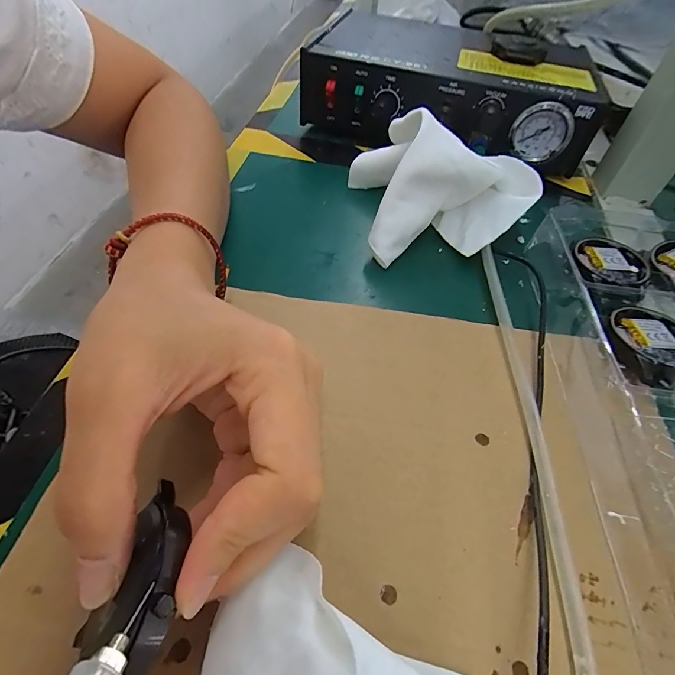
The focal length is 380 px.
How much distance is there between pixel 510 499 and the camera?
159 millimetres

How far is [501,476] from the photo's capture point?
0.539ft

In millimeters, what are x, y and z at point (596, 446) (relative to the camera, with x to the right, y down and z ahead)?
(118, 50, 175)

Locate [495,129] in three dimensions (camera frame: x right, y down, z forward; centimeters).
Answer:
(12.6, -16.6, 30.6)

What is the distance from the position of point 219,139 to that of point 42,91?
0.316 feet

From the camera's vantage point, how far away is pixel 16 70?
19.1 cm

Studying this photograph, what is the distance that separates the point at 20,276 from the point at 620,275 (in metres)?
1.45

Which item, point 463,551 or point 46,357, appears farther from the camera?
point 46,357

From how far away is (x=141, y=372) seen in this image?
0.11m

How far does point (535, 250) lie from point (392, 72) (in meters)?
0.18

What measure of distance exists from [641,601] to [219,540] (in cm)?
15.3

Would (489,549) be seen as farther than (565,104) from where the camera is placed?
No

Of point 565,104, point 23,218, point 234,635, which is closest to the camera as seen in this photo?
point 234,635

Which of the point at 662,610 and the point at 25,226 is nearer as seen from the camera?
the point at 662,610

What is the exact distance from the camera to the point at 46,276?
1.21 metres

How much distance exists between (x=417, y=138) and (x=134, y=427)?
8.07 inches

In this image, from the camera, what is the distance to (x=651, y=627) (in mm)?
135

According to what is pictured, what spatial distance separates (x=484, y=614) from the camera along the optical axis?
0.13m

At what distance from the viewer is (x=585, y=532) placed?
0.15 metres

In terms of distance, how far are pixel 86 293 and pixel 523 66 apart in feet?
4.47

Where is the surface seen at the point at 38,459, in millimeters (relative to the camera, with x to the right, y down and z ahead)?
(-124, 51, 160)

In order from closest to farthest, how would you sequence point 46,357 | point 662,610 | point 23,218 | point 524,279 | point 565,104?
point 662,610, point 524,279, point 565,104, point 46,357, point 23,218

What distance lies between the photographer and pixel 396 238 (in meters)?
0.24
